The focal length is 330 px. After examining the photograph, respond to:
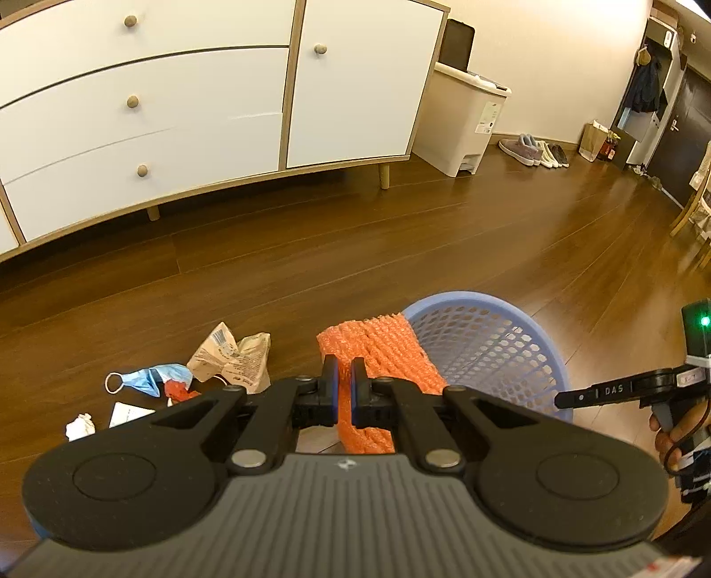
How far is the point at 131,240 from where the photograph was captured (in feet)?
2.116

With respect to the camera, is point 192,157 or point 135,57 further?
point 192,157

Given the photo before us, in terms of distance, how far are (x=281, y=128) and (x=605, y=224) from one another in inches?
56.85

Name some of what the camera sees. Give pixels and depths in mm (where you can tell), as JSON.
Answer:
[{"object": "basket", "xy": [489, 338]}, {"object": "floor", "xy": [311, 267], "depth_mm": 683}]

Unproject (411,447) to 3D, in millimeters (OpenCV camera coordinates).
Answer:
(12, 34, 69)

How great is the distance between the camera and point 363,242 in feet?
2.523

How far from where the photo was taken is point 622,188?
182.5 centimetres

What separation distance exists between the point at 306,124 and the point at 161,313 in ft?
1.600

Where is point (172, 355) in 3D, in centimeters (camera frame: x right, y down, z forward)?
(-31.1, 10.1, 48.9)

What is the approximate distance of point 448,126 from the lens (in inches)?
40.53

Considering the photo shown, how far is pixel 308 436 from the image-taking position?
447mm

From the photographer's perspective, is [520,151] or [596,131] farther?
[596,131]

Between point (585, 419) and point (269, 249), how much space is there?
764 mm

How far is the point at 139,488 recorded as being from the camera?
46 millimetres

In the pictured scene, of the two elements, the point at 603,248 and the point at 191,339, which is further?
the point at 603,248

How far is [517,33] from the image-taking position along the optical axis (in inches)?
41.91

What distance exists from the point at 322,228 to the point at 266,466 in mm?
744

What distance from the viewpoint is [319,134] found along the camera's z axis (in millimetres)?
687
